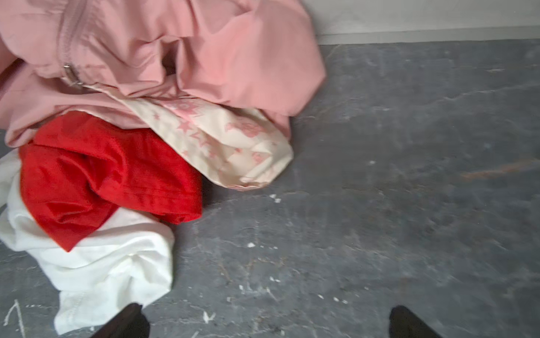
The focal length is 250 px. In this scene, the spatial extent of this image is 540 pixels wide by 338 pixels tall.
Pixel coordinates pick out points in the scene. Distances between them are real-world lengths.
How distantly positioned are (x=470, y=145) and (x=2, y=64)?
19.79 inches

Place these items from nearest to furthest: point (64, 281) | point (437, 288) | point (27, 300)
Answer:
1. point (437, 288)
2. point (64, 281)
3. point (27, 300)

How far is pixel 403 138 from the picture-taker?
0.877ft

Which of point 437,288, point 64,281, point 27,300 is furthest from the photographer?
point 27,300

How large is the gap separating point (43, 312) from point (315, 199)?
32.5 cm

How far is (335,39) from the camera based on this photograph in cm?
34.3

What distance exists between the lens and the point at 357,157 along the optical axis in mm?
270

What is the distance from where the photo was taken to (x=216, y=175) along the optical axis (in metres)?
0.254

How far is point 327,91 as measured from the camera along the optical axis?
1.015ft

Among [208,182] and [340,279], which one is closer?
[340,279]

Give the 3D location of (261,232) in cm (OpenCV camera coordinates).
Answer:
(-1.0, 6.2, 26.0)

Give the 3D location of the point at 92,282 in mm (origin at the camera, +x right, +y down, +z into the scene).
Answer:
(-179, 107, 247)

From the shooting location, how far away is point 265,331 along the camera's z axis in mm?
224

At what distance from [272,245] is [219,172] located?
0.089 meters

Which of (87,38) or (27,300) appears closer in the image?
(87,38)

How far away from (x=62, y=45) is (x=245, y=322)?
28.8 centimetres

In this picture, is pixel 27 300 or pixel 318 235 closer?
pixel 318 235

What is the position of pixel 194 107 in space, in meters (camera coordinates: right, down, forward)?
(-0.078, -0.059, 0.256)

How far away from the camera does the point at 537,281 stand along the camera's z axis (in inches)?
7.86

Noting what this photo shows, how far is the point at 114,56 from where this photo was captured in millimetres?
247

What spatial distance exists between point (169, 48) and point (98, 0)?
0.075 metres

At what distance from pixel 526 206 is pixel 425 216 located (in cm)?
8.2

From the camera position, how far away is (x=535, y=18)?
29.9cm
